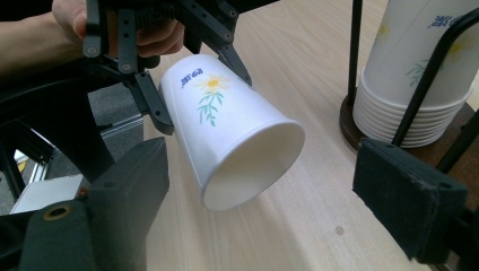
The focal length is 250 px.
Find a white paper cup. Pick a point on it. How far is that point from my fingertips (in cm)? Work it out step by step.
Where the fingertips would meet: at (258, 149), depth ≈ 11.2 cm
White paper cup: at (242, 141), depth ≈ 10.4 cm
Ahead = object depth - fingertip depth = 10.4 - 11.2 = -0.8 cm
Right of the fingertips ≈ -0.7 cm
Down from the fingertips ≈ -0.4 cm
Straight-line distance = √(ahead² + right² + down²) = √((-0.8)² + (-0.7)² + (-0.4)²) = 1.1 cm
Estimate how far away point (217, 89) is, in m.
0.129
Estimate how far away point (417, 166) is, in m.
0.072
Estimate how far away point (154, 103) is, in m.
0.149
